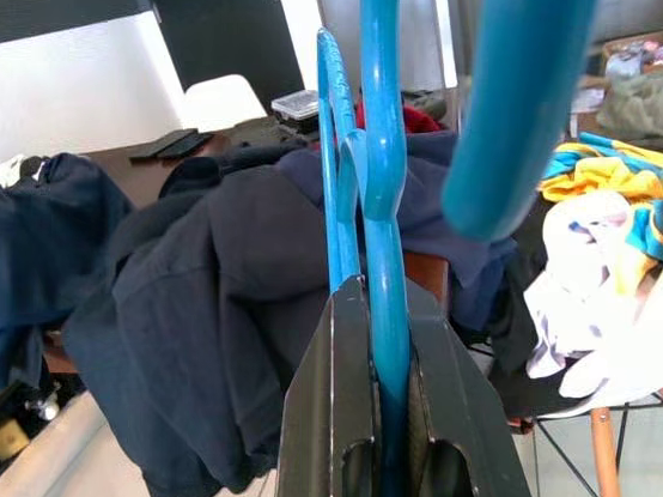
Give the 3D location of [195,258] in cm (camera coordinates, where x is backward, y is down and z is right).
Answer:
(-38.2, 0.7, -10.7)

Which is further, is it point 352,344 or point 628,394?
point 628,394

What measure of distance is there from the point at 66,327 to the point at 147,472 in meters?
0.152

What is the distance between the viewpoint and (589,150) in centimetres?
61.9

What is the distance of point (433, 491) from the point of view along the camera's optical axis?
0.218ft

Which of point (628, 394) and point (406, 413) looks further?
point (628, 394)

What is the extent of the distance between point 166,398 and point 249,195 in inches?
6.66

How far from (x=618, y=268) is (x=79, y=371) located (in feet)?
1.722

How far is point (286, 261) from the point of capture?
35.3 centimetres

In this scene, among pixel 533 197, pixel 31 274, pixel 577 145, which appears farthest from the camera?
pixel 577 145

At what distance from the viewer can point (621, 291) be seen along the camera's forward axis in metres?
0.462

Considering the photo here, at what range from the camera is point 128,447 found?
453mm

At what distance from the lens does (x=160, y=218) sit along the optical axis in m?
0.463

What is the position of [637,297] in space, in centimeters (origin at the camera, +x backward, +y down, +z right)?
(-45.6, 4.6, 29.0)

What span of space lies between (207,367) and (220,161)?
0.981ft

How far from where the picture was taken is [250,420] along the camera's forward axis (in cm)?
34.7

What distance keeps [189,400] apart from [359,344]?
32.6 cm

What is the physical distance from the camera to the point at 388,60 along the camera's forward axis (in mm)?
76

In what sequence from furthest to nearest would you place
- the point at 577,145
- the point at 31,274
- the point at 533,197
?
the point at 577,145
the point at 31,274
the point at 533,197

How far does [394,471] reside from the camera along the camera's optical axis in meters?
0.073

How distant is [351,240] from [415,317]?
5.2cm

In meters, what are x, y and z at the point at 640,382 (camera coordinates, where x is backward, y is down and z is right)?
(-0.440, 0.121, 0.281)

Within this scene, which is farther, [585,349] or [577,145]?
[577,145]
